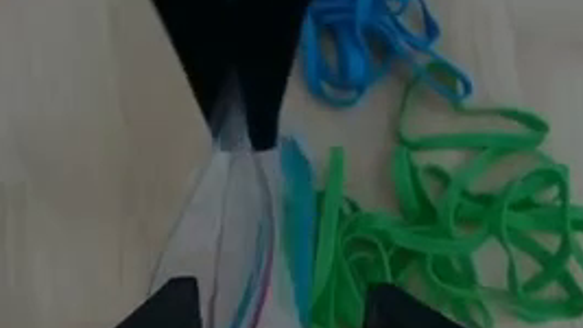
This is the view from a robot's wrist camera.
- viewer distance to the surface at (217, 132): 12.3 centimeters
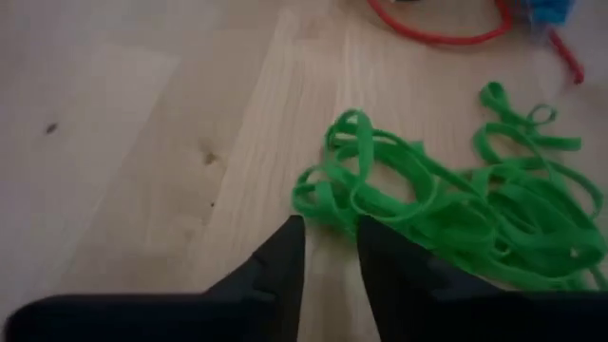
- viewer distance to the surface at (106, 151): 13.3 centimeters
